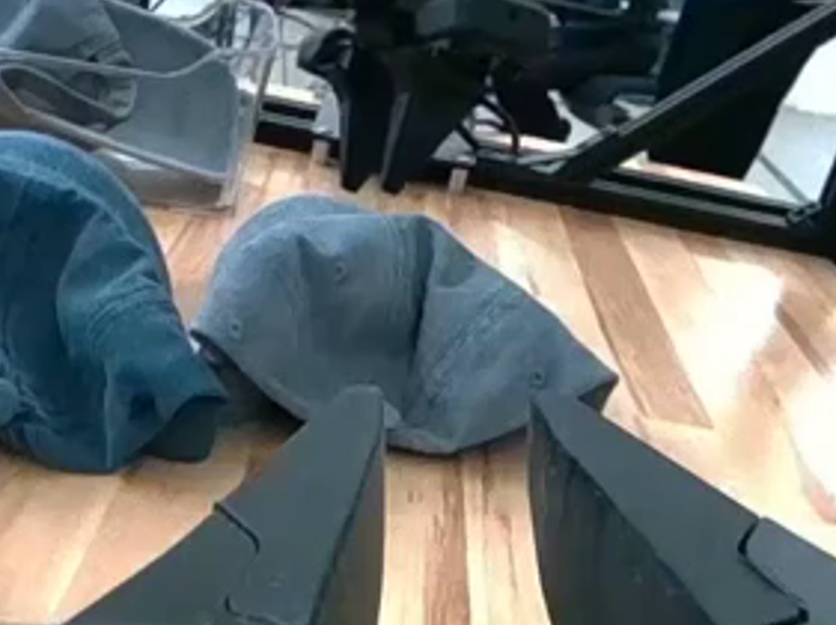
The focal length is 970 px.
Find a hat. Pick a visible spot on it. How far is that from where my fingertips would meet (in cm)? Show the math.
Where the fingertips would meet: pixel (477, 443), depth: about 11.0 cm
Hat: pixel (358, 299), depth: about 42.4 cm
Forward = object depth - fingertip depth = 42.4 - 11.0 = 31.4 cm
Right of the fingertips: about -2.3 cm
Down from the fingertips: about -0.8 cm
Straight-line distance = sqrt(forward^2 + right^2 + down^2) = sqrt(31.4^2 + (-2.3)^2 + (-0.8)^2) = 31.5 cm
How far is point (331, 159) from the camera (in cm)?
75.2
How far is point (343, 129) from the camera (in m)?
0.587
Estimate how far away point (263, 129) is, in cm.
75.9
